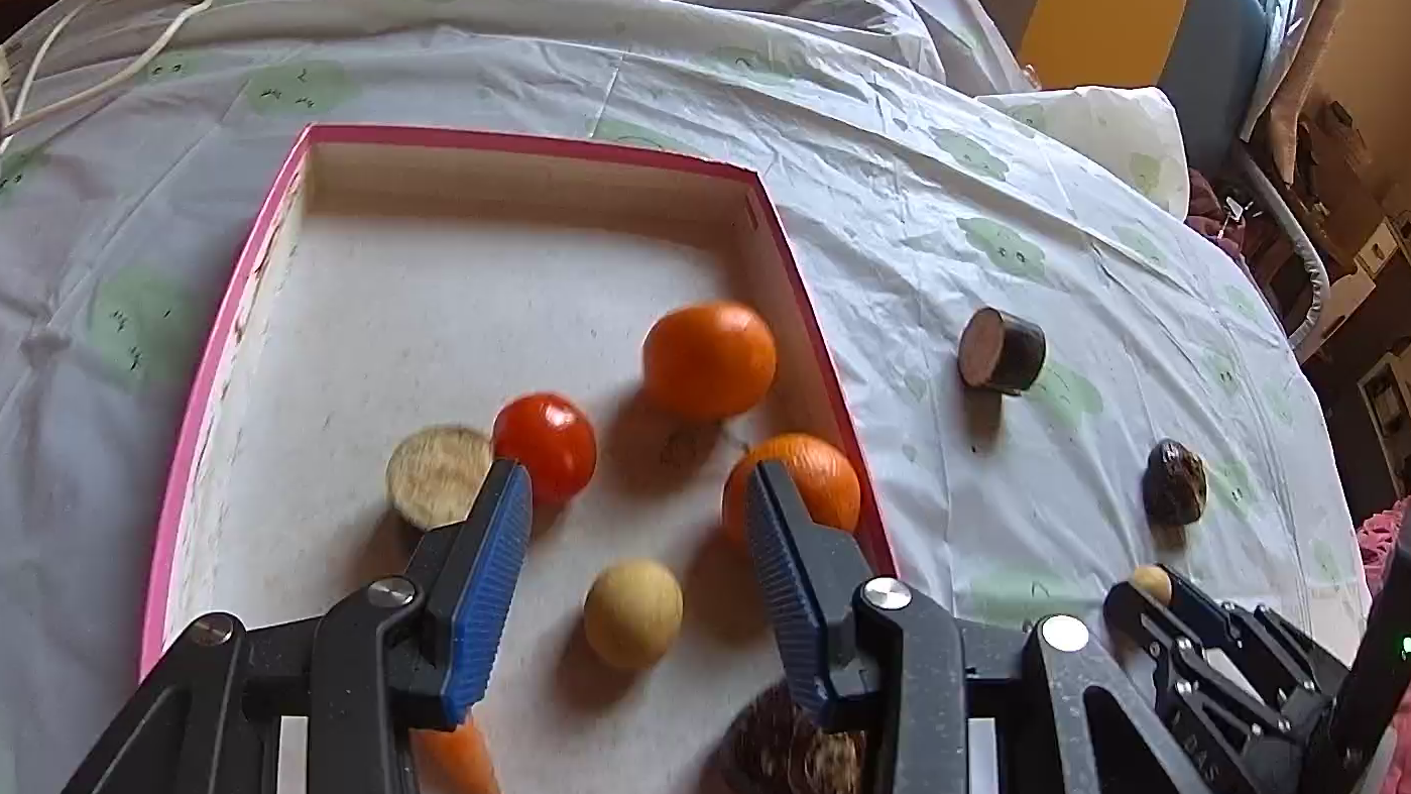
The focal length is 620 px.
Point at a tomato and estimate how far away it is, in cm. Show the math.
Position in the image: (541, 431)
Endpoints: (510, 403), (585, 484)
Size in pixels = sqrt((585 - 510)**2 + (484 - 403)**2) = 110 px
Actual size ~ 3.0 cm
Distance = focal length * actual size / size in pixels = 620 * 3.0 / 110 = 16.9 cm
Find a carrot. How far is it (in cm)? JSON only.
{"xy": [457, 750], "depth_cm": 11.3}
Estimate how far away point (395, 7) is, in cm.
32.0
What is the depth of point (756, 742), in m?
0.12
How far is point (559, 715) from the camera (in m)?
0.13
